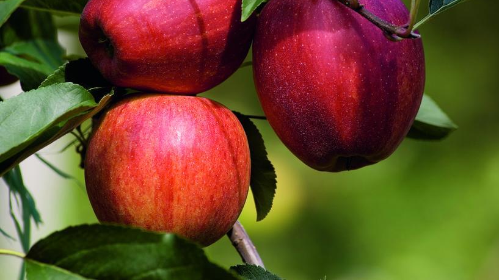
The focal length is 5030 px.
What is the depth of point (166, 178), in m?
2.08
